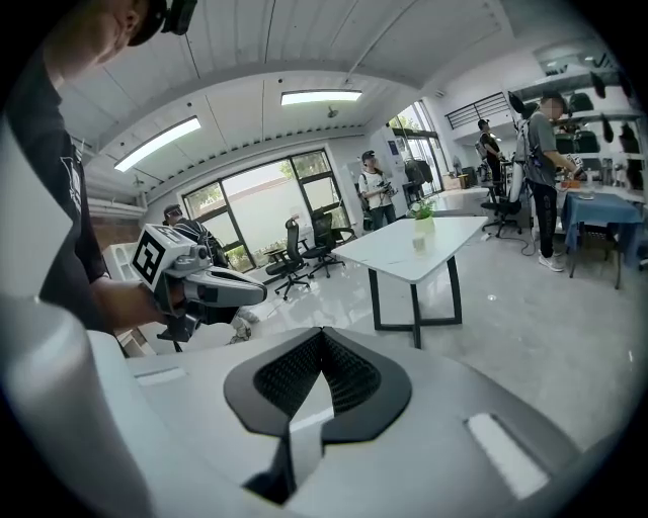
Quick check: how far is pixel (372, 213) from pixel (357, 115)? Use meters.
approx. 2.530 m
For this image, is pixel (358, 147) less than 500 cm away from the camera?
yes
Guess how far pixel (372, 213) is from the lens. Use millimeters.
approx. 2515 mm
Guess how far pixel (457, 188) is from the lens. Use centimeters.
approx. 460.7 cm
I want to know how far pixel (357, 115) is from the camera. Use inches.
approx. 109.9 in
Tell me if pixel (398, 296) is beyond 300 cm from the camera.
no
